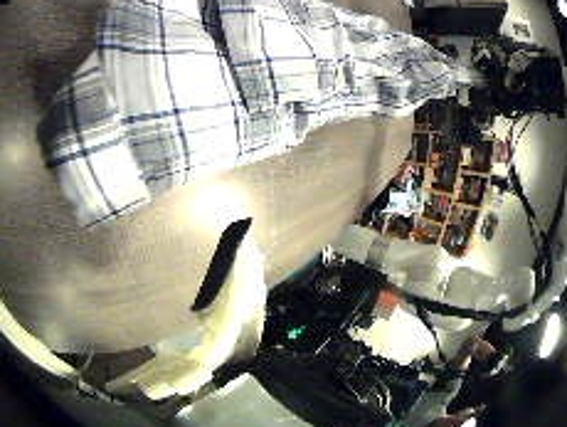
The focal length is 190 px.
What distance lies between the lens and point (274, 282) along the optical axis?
10.62 inches

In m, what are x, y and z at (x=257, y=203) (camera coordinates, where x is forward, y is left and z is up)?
(0.189, 0.026, 0.009)

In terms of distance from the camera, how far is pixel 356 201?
14.88 inches

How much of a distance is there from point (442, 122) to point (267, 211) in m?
2.441

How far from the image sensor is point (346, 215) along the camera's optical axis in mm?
364

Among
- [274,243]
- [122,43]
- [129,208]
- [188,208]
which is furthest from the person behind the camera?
[274,243]

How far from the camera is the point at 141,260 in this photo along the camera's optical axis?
129 millimetres

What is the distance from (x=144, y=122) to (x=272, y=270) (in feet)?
0.740

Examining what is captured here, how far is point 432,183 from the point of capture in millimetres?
1903

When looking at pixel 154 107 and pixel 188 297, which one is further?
pixel 188 297

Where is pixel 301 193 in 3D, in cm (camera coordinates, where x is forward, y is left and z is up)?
(23.5, -2.3, 2.4)

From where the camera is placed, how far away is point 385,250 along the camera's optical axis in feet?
1.423

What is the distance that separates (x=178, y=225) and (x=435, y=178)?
103.66 inches

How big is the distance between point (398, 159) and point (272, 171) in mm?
579

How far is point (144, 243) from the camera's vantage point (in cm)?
12.6

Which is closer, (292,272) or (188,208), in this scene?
(188,208)

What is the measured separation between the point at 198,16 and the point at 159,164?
9.4cm

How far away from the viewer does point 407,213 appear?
154.8cm

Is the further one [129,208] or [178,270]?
[178,270]

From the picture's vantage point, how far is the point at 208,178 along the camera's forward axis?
0.142m

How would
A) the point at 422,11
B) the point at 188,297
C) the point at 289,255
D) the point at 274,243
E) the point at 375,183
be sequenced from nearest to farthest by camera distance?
the point at 188,297 → the point at 274,243 → the point at 289,255 → the point at 375,183 → the point at 422,11

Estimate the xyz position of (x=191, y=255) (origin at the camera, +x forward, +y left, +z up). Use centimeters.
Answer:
(16.0, 8.0, -4.1)
